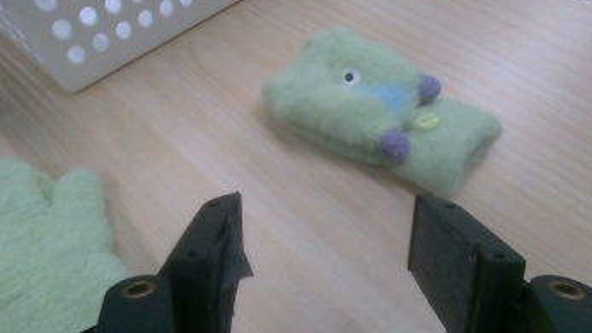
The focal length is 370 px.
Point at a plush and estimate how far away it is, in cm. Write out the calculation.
Location: (352, 98)
Endpoints: (293, 63), (477, 161)
Span in pixels = √((477 - 293)² + (161 - 63)²) = 208 px
Physical span ≈ 11.1 cm
Depth = focal length · physical span / span in pixels = 370 · 11.1 / 208 = 19.7 cm
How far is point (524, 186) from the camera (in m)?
0.184
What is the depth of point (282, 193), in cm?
18.1
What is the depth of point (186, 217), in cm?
17.5
